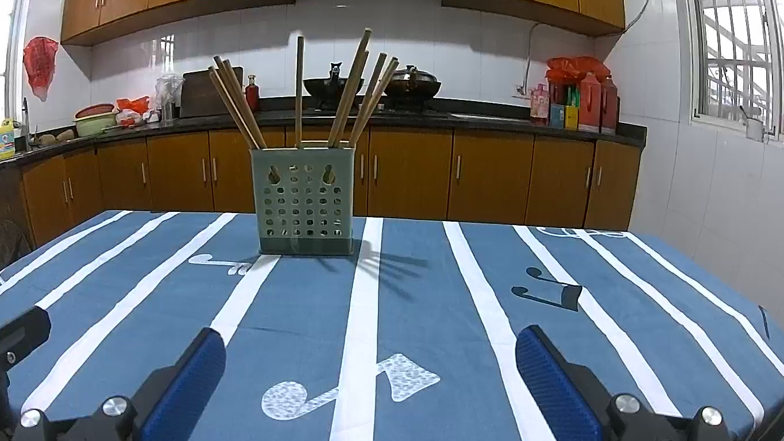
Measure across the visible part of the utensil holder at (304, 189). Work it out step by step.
Real span ≈ 12.8 cm
Opposite edges: (254, 198), (352, 198)
Apparent span = 352 - 254 = 98 px
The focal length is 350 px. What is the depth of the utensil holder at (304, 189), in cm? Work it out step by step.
Depth = focal length * real span / apparent span = 350 * 12.8 / 98 = 45.7 cm
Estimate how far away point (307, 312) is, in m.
0.341
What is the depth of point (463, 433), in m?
0.206
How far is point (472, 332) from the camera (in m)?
0.316
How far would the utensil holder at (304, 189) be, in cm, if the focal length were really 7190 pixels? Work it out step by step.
Depth = focal length * real span / apparent span = 7190 * 12.8 / 98 = 939.1 cm
